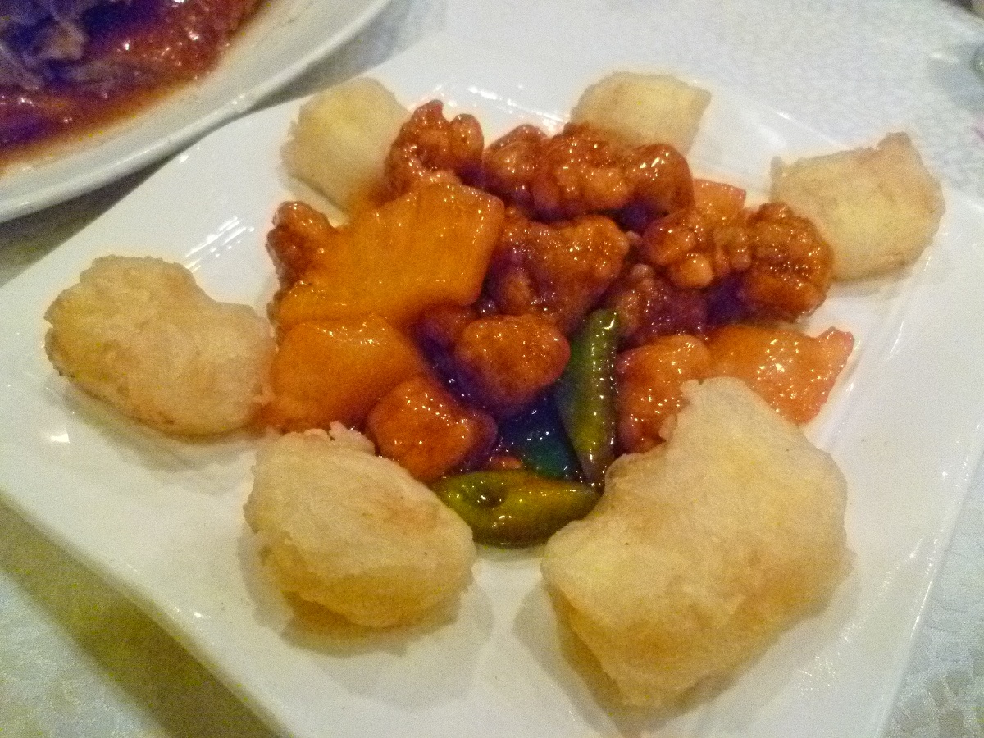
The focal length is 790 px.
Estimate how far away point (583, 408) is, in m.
0.253
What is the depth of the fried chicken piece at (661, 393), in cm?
25.7
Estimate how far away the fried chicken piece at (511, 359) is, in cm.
26.0
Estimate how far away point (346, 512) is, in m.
0.209
